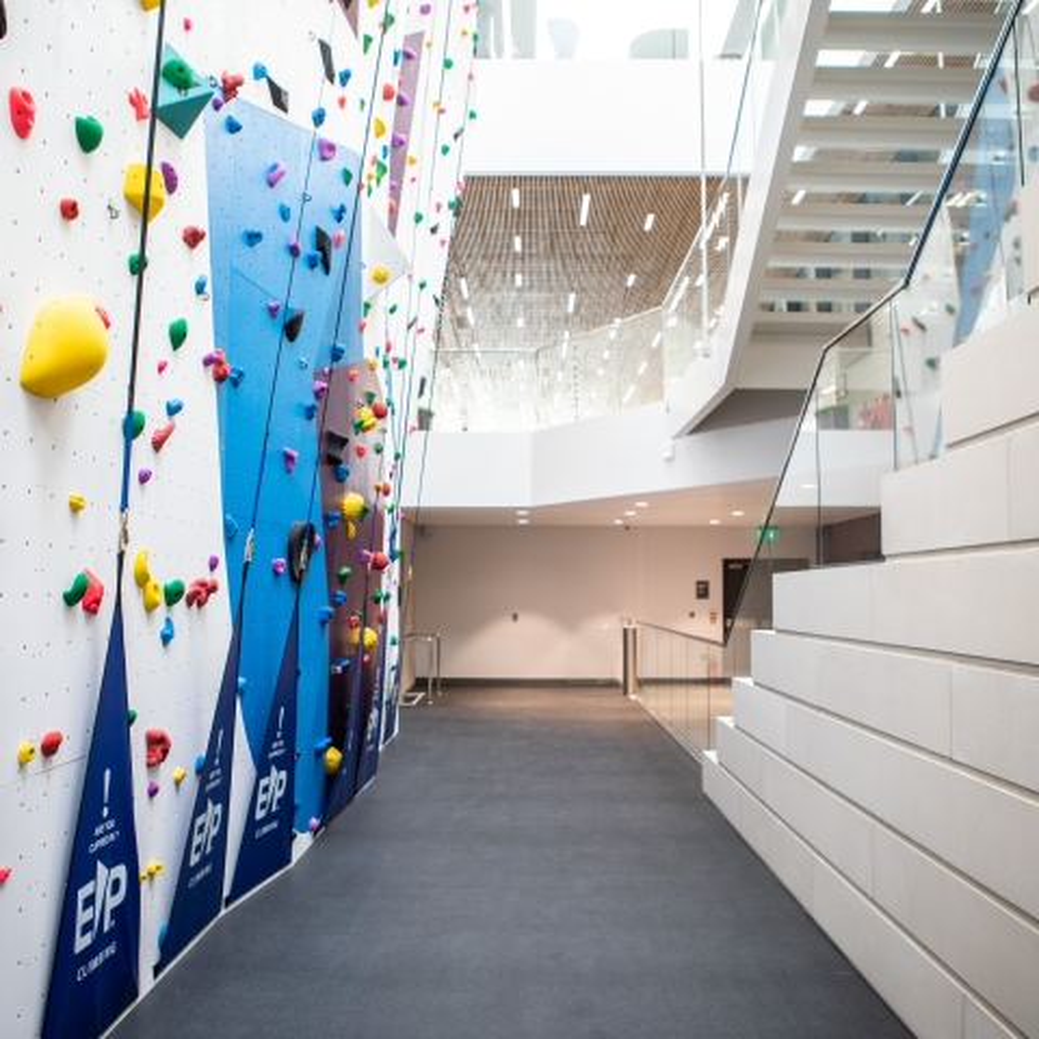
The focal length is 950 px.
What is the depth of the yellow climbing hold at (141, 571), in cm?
315.2
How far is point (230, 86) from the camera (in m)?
3.457
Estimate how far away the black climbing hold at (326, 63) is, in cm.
464.1
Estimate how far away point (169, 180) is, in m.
3.230
